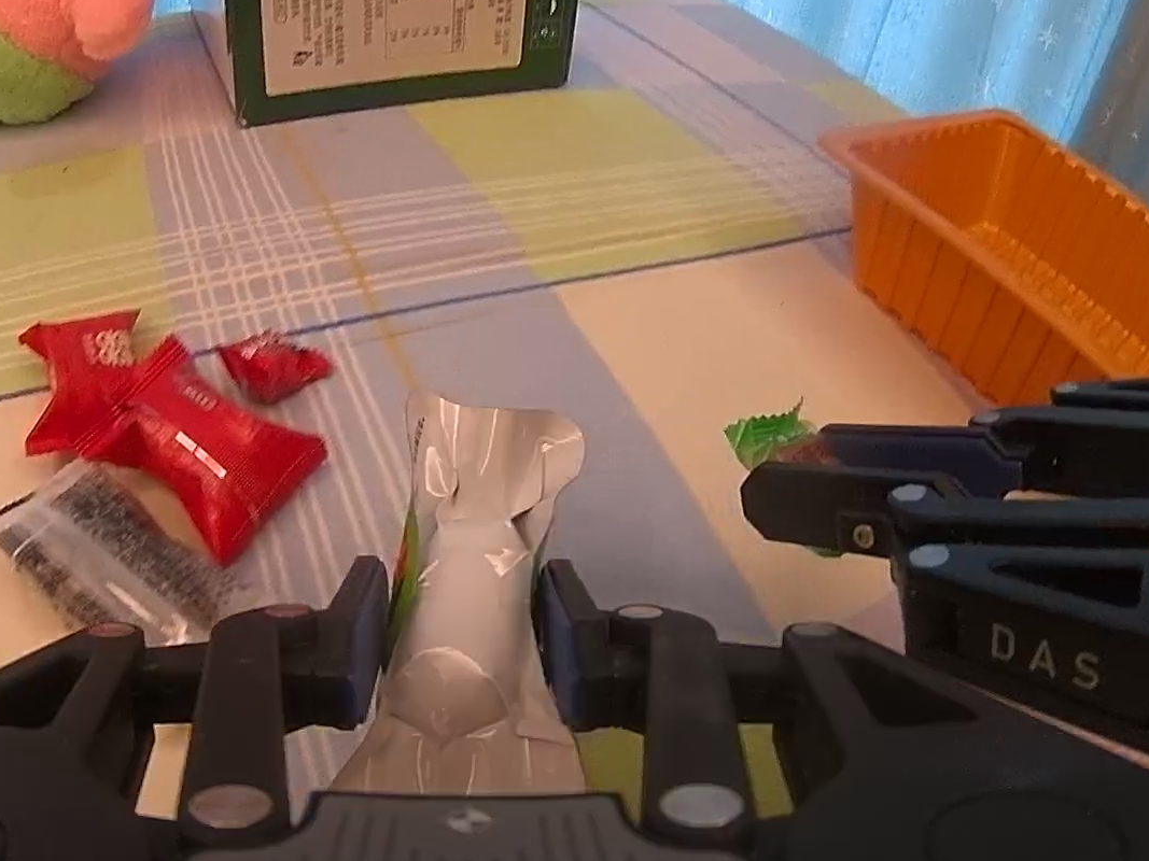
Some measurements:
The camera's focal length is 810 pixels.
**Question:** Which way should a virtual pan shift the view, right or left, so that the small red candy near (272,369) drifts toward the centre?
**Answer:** Left.

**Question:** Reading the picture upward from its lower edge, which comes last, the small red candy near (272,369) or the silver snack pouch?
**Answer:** The small red candy.

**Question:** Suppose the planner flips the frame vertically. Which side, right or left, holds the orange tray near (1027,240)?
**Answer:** Right.

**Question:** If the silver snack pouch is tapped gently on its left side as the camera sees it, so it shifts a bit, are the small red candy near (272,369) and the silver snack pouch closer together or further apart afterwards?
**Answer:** Further apart.

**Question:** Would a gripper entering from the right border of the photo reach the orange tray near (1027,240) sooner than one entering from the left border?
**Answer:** Yes.

